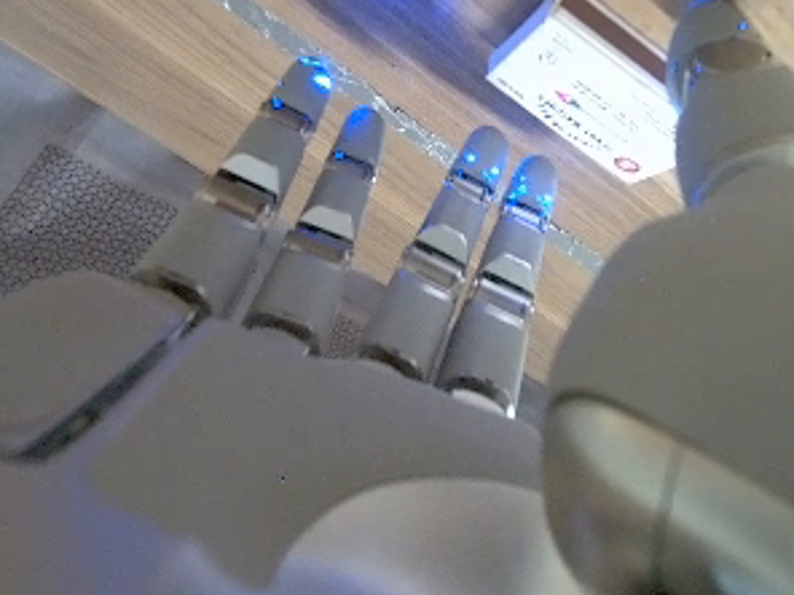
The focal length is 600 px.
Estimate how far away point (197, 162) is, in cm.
43.4
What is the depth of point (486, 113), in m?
0.205
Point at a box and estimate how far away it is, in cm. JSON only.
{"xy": [580, 68], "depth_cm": 14.5}
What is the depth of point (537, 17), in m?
0.144
